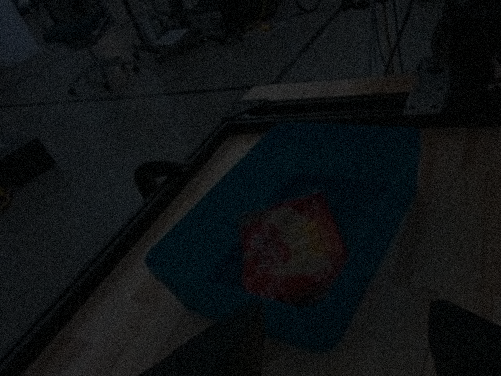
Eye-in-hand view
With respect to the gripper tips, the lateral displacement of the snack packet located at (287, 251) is 34 mm to the left.
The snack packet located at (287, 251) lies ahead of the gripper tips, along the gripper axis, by 287 mm.
